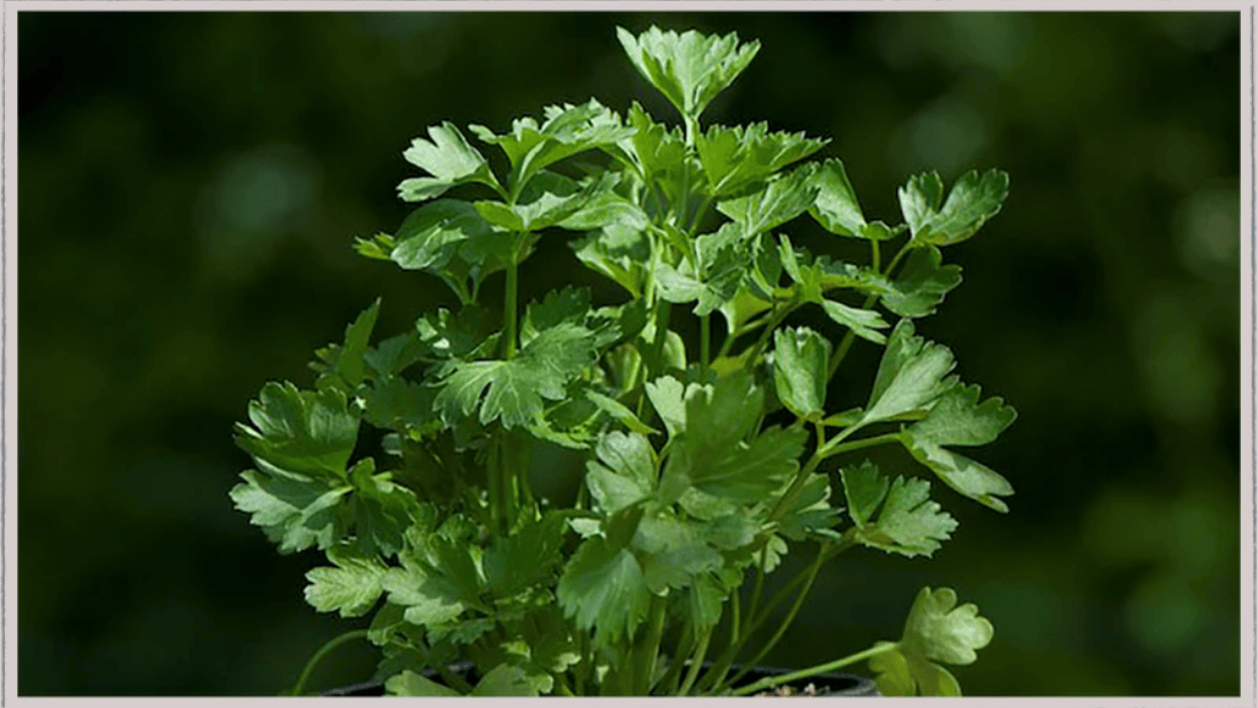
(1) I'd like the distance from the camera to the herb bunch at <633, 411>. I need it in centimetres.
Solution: The herb bunch at <633, 411> appears at a camera distance of 62.9 centimetres.
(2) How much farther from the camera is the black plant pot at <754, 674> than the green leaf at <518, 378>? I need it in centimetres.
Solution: The depth gap between the green leaf at <518, 378> and the farther black plant pot at <754, 674> is 8.8 centimetres.
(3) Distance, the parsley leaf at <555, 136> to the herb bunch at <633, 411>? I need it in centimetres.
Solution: The segment joining the parsley leaf at <555, 136> and the herb bunch at <633, 411> has a length of 8.5 centimetres.
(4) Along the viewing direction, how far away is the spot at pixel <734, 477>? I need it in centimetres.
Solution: In camera coordinates, the spot at pixel <734, 477> has a depth of 54.8 centimetres.
